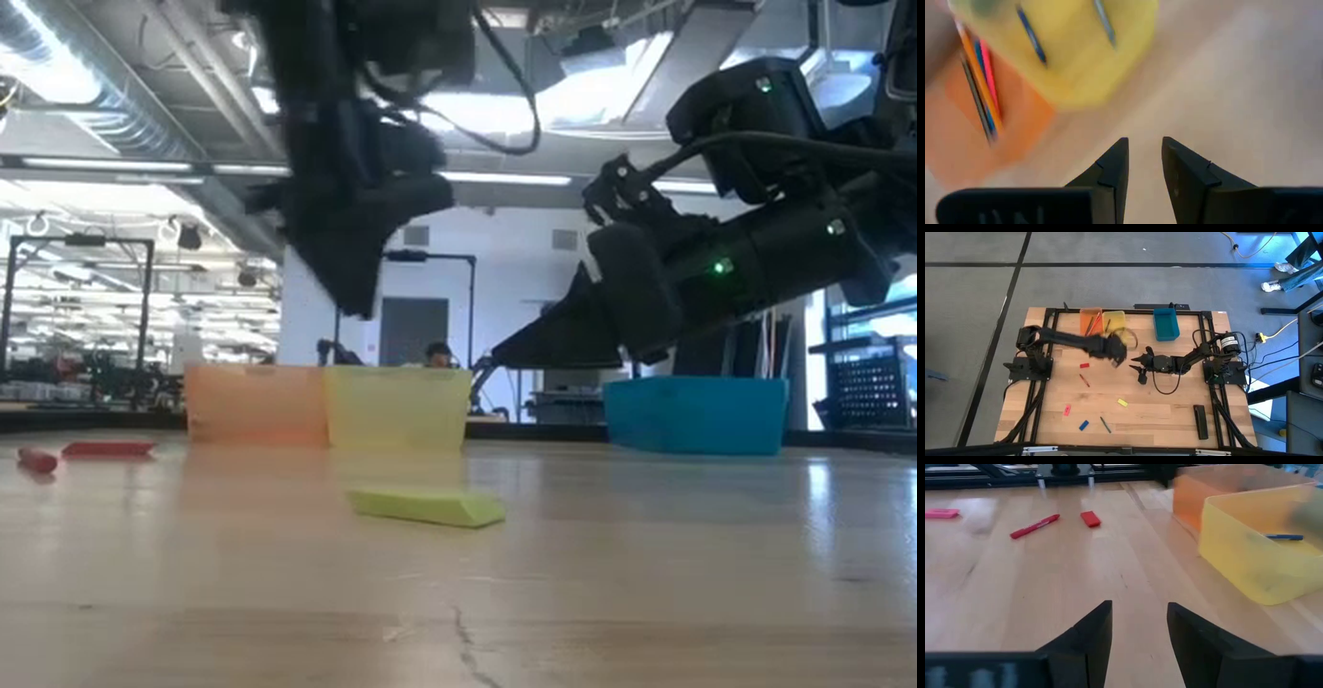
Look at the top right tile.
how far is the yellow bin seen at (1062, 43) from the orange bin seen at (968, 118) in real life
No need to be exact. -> Around 16 cm
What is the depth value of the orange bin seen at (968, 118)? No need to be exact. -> Around 26 cm
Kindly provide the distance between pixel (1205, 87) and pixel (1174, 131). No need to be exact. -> Around 5 cm
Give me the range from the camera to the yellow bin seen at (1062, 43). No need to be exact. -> Around 24 cm
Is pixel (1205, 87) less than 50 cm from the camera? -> Yes
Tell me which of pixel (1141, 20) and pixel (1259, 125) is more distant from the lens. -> Pixel (1141, 20)
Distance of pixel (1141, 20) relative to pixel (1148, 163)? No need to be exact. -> Around 15 cm
